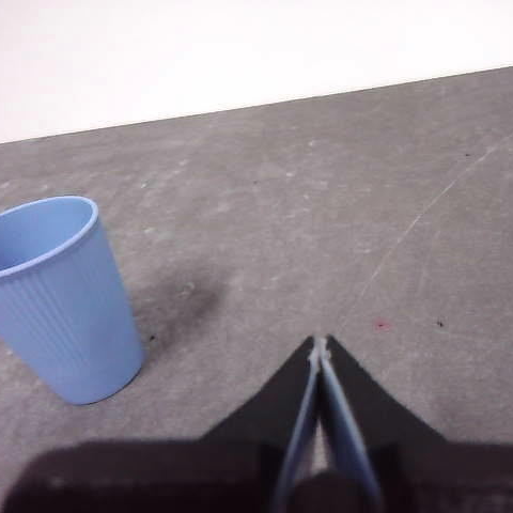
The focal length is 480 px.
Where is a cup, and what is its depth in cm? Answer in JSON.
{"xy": [51, 300], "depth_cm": 23.2}
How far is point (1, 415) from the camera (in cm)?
29.4
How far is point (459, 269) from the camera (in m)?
0.332
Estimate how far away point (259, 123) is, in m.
0.666
